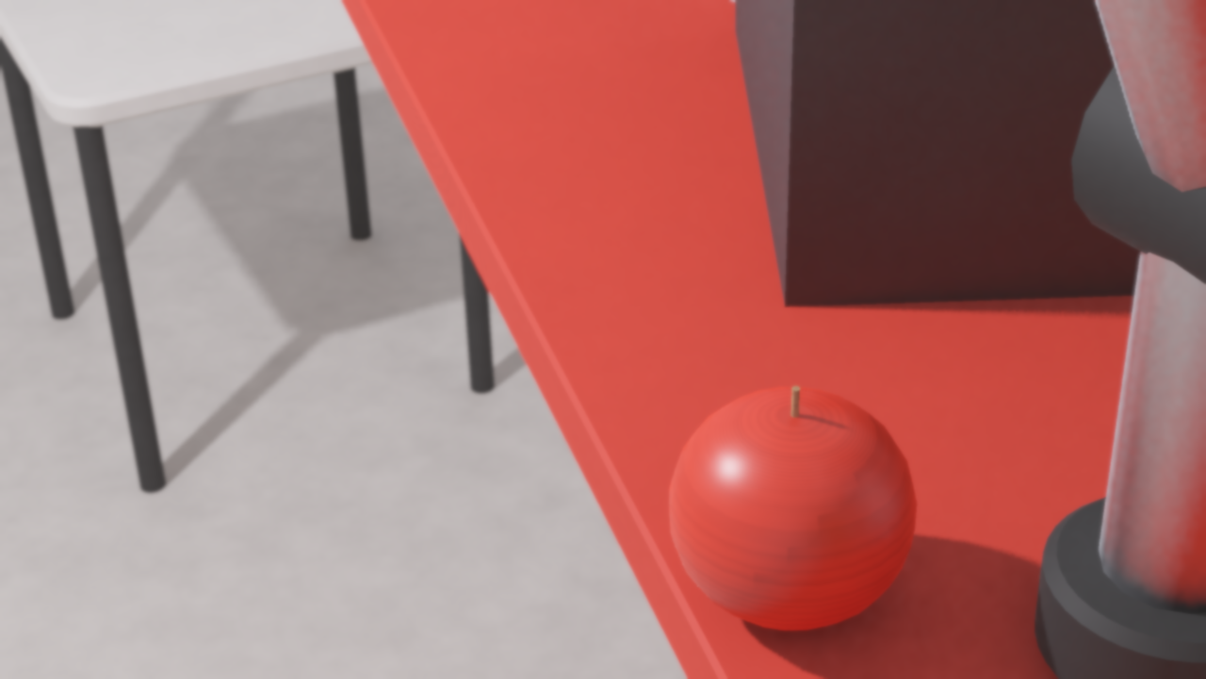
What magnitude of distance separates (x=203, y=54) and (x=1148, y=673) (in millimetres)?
1524

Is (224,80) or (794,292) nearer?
(794,292)

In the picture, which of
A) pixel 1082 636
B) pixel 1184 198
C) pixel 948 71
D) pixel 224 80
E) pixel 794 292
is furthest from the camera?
pixel 224 80

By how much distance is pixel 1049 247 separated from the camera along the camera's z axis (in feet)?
2.652

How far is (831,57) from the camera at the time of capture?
0.761m

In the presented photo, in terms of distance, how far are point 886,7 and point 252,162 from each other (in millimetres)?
2093

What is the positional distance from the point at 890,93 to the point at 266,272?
1830 millimetres

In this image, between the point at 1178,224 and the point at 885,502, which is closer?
the point at 1178,224

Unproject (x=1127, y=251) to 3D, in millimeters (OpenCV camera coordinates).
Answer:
(207, -35, 810)

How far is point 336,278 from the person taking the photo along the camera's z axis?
2507mm

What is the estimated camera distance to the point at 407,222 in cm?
261.7

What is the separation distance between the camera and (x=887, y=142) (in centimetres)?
78.1

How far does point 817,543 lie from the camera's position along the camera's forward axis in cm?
61.7

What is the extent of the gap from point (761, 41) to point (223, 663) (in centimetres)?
121.5

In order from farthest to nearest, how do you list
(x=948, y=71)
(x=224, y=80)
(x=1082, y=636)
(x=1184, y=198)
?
(x=224, y=80) → (x=948, y=71) → (x=1082, y=636) → (x=1184, y=198)

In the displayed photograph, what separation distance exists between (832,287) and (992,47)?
11.6 cm

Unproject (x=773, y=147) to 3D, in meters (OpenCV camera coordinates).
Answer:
(0.070, -0.079, 0.848)

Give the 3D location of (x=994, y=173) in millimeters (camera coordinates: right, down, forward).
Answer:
(150, -64, 789)

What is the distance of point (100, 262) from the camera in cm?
200.4

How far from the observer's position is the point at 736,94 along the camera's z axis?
977mm

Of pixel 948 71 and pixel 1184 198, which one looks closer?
pixel 1184 198

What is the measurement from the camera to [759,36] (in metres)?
0.893

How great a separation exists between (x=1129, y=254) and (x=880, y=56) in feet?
0.447
